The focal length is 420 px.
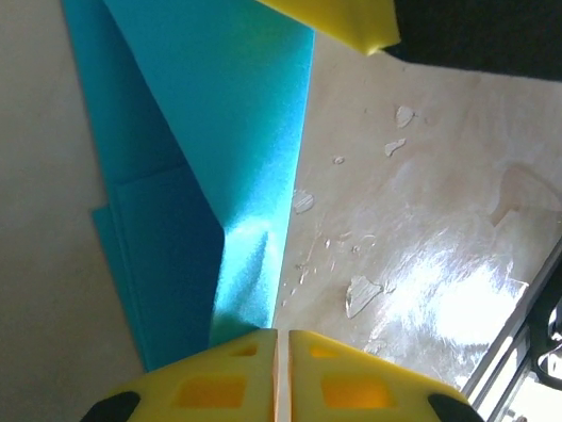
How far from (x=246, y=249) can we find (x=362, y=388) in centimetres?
3.3

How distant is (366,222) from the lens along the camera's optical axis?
129mm

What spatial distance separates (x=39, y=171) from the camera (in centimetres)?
6.8

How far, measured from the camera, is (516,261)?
0.723ft

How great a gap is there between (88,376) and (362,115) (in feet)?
0.30

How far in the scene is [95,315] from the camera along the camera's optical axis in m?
0.08

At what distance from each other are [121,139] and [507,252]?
0.653 feet

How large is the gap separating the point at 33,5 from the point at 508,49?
2.71 inches

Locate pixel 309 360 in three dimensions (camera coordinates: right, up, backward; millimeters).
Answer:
(5, -27, -76)

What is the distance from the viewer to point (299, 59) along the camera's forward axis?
0.277 ft

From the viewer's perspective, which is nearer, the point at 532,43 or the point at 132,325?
the point at 532,43

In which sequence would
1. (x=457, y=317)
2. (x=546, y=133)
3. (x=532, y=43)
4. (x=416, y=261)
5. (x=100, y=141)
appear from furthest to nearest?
(x=546, y=133) → (x=457, y=317) → (x=416, y=261) → (x=100, y=141) → (x=532, y=43)

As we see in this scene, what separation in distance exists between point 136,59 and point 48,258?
0.122 feet

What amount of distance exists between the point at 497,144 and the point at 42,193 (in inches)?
6.86

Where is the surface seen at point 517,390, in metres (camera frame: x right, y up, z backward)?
(0.149, -0.113, -0.264)

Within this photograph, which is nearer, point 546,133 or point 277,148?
point 277,148

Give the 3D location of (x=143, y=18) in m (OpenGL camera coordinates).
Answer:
(-0.023, 0.032, -0.069)

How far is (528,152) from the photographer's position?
0.666 ft

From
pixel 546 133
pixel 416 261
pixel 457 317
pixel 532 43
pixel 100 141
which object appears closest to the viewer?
pixel 532 43

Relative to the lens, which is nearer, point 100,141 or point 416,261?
point 100,141

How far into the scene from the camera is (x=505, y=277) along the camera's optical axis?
0.21m

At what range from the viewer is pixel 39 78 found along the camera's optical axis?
0.07 meters

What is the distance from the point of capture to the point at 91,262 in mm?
77
